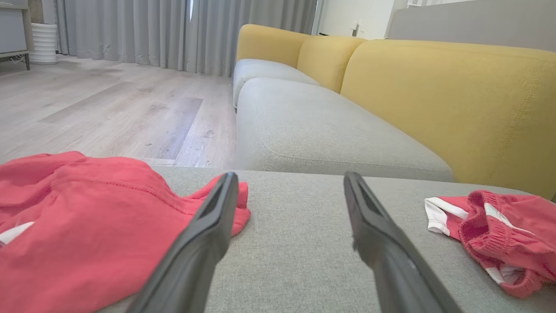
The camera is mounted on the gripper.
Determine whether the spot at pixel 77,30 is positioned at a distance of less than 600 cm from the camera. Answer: Yes.
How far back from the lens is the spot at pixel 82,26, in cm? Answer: Depth: 301.1 cm.
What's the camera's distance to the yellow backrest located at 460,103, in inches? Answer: The depth is 30.5 in.
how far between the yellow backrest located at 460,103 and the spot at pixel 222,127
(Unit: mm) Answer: I'd say 1283 mm.
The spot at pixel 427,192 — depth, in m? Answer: Estimated at 0.436 m.
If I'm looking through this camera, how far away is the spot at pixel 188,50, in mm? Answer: Looks like 3307 mm.
